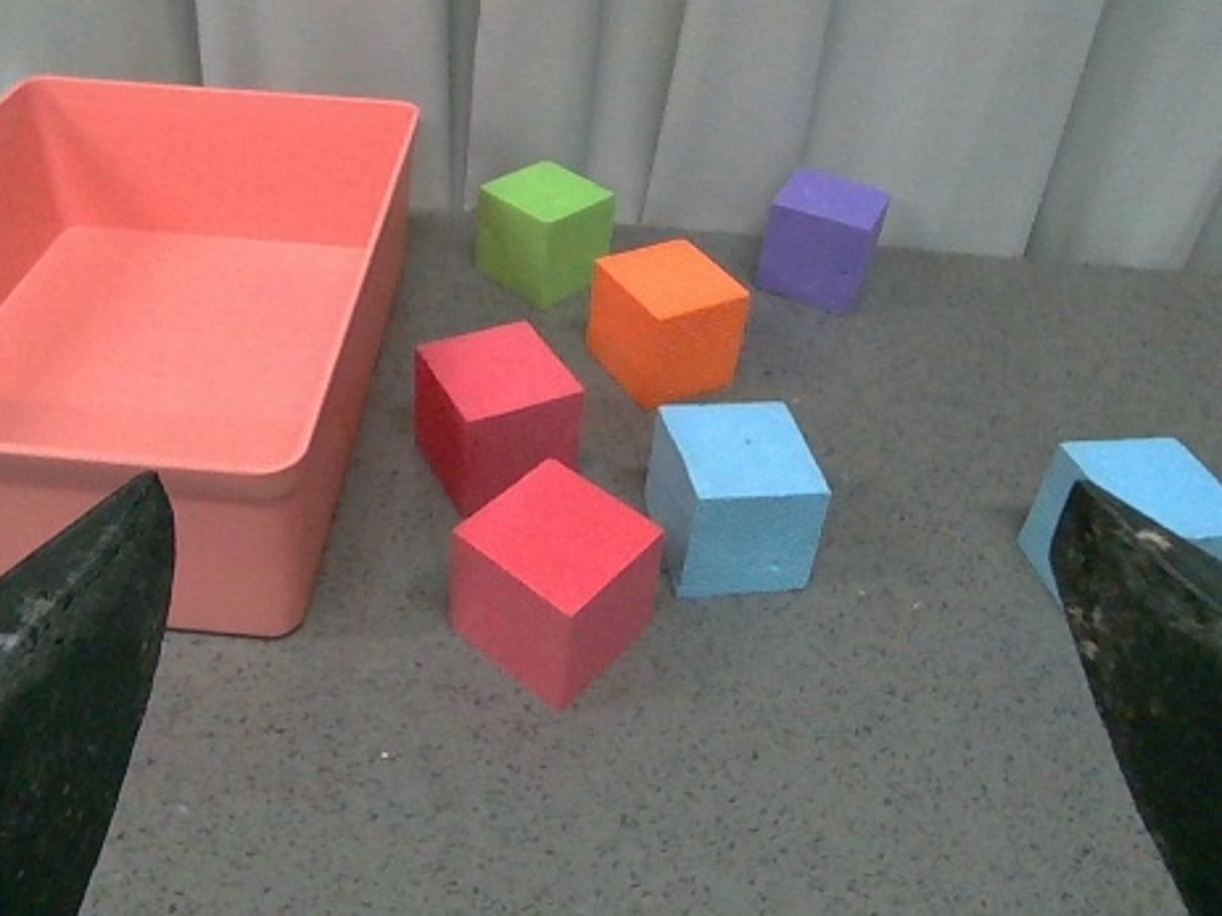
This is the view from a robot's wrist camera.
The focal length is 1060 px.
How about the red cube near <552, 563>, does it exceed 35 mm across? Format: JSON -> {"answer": true}
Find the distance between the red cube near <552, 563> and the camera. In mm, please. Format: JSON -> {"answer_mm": 394}
